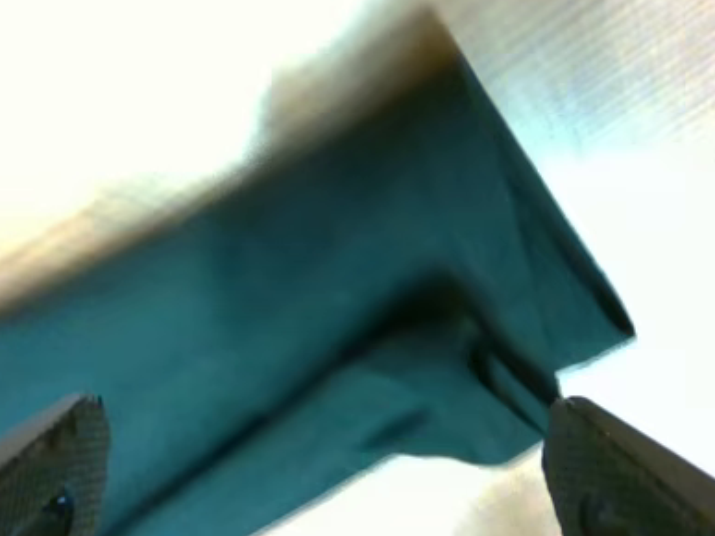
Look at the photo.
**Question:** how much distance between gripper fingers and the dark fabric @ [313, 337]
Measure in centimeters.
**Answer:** 12.4 centimeters.

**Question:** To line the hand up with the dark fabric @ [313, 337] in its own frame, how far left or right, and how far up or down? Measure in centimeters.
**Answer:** 0.5 centimeters left / 6.3 centimeters down.

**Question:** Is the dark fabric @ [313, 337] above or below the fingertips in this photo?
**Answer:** Above.

